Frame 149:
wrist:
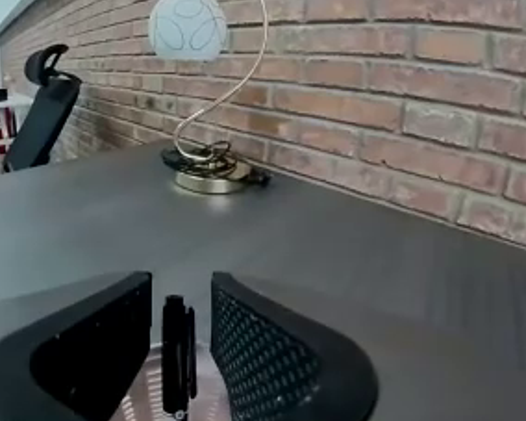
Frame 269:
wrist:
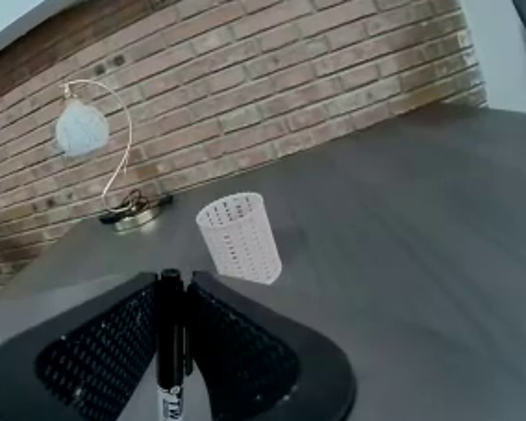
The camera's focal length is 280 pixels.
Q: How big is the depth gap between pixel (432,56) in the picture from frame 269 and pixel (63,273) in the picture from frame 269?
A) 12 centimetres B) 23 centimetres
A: B) 23 centimetres
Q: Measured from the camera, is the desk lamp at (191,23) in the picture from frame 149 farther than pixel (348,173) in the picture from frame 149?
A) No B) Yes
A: A) No
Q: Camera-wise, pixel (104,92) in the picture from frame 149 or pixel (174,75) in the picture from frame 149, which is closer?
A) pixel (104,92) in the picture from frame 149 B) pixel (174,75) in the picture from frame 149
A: B) pixel (174,75) in the picture from frame 149
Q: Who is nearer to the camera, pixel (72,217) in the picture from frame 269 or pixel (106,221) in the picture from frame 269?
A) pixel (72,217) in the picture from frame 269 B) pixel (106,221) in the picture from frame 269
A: B) pixel (106,221) in the picture from frame 269
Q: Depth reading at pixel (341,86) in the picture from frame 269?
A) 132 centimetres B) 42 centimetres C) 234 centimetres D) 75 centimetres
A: D) 75 centimetres
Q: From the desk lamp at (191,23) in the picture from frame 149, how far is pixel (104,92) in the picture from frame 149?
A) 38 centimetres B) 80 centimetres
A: B) 80 centimetres
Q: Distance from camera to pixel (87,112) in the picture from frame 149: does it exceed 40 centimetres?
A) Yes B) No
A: A) Yes
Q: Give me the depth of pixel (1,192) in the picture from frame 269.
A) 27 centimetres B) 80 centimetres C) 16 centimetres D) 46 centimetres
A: B) 80 centimetres
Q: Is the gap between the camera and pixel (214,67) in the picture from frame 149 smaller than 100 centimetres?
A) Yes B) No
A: A) Yes
